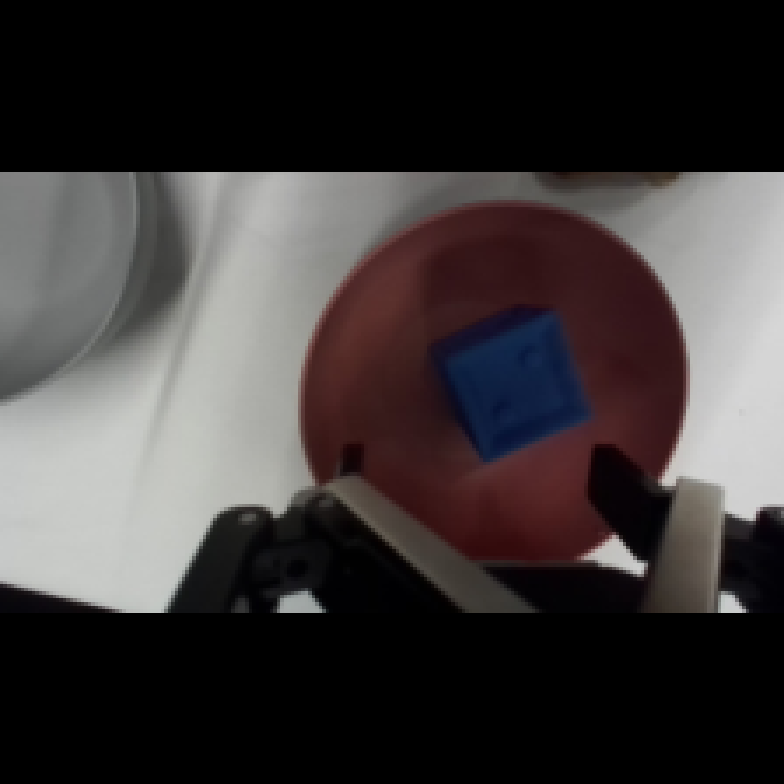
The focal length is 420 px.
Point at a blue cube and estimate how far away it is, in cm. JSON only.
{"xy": [509, 379], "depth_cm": 19.2}
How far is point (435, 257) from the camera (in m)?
0.198
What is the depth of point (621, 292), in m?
0.194
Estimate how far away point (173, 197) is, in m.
0.209
